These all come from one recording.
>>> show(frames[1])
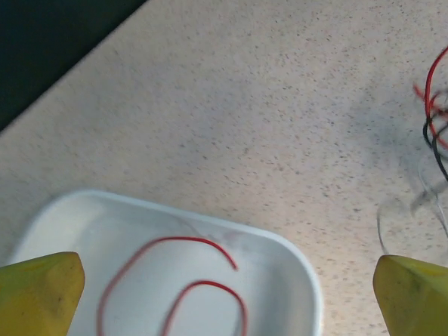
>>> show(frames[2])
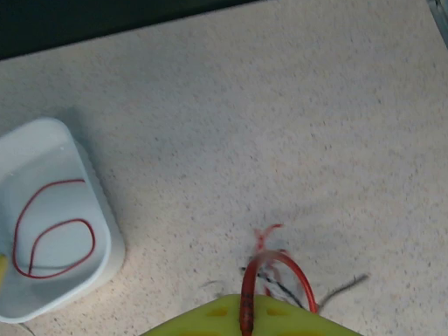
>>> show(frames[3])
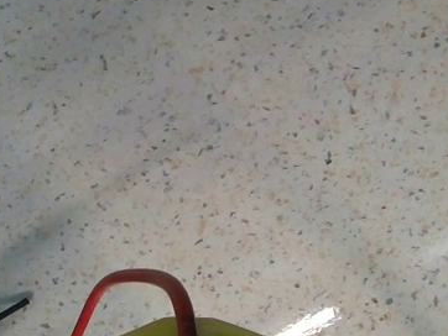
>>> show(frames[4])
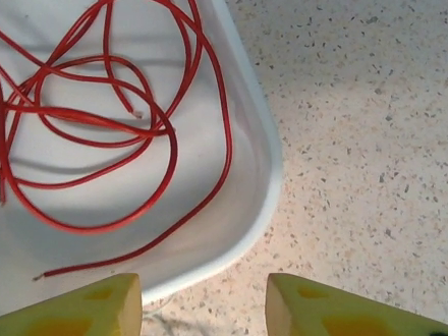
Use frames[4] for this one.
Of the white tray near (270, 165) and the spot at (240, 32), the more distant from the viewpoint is the spot at (240, 32).
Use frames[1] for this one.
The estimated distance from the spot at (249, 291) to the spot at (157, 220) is 10.8cm.
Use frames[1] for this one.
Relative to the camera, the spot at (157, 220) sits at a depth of 28.7cm.
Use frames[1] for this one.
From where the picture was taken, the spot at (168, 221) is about 28.2cm away.
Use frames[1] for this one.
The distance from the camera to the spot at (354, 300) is 25.7cm.
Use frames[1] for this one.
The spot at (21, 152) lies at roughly 36.4cm from the camera.
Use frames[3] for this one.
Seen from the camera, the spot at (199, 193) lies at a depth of 23.7cm.
